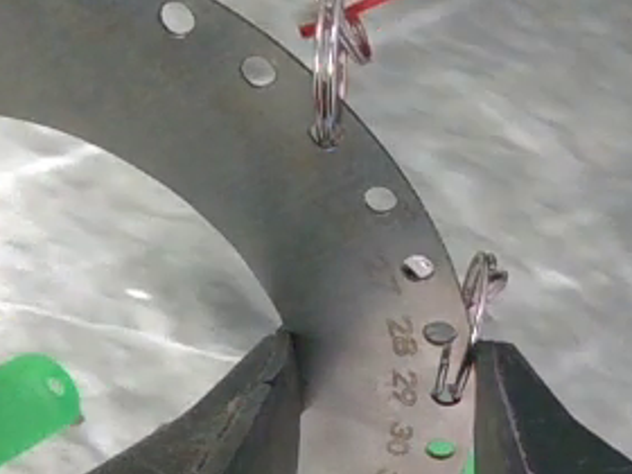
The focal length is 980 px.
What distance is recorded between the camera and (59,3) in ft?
0.419

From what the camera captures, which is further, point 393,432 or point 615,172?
point 615,172

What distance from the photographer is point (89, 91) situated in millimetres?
134

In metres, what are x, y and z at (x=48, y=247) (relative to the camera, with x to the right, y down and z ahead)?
(-0.085, 0.003, 0.329)

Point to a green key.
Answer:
(5,407)

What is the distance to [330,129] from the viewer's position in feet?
0.415

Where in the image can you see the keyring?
(111,75)

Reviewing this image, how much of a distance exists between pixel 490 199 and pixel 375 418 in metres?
0.175

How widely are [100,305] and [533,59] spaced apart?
16.2 cm

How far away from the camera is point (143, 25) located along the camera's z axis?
0.126 meters

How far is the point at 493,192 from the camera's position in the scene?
0.313 m

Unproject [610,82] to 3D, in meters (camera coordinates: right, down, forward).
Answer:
(0.095, -0.050, 0.305)

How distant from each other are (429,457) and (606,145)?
0.606 feet

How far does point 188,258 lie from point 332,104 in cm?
20.6

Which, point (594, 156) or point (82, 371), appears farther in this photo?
point (82, 371)

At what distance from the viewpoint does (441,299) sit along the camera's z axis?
0.135 m

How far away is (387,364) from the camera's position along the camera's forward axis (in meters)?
0.144

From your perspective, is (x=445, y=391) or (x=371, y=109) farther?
(x=371, y=109)

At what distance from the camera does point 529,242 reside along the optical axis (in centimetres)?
31.4
